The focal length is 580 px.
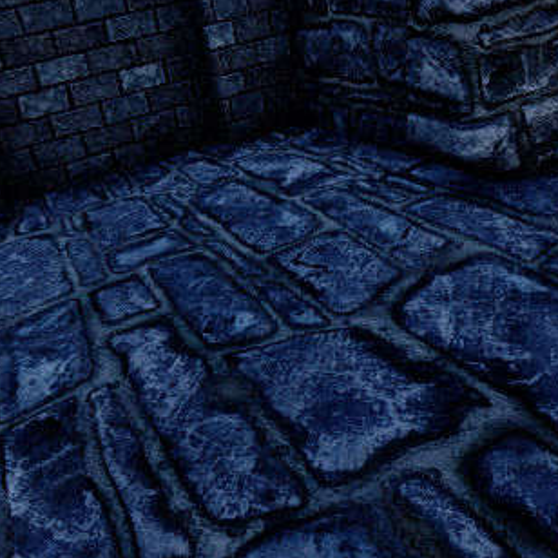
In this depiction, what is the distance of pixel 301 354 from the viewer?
6.99ft

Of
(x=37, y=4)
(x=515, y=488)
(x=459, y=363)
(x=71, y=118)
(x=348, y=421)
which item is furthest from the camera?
(x=71, y=118)

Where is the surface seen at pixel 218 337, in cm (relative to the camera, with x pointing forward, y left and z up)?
(228, 25, -22)

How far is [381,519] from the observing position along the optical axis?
1.54 m

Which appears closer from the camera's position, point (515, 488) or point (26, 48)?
point (515, 488)

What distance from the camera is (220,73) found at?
13.8 ft

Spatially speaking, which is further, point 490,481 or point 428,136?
point 428,136

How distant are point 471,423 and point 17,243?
9.04 ft

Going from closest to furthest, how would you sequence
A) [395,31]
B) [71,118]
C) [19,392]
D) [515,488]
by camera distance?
[515,488] < [19,392] < [395,31] < [71,118]

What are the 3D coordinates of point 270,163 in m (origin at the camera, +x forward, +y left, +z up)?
(3.97, 0.07, 0.81)

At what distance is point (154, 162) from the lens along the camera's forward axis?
14.5 feet

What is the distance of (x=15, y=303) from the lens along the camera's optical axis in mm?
2741

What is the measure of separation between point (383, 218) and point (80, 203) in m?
2.09

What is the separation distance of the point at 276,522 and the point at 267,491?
0.32 ft

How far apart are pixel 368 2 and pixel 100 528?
125 inches

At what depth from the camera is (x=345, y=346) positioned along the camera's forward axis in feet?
7.01

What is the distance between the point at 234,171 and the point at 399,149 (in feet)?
3.61

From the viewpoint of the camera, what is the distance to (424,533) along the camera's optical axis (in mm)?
1496

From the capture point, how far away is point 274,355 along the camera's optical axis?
2.14 metres

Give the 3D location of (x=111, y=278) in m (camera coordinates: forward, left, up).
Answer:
(2.83, 0.84, 0.01)

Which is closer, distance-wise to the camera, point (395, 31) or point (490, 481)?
point (490, 481)

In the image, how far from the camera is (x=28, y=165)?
399cm

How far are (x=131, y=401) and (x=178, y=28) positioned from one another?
10.3 ft
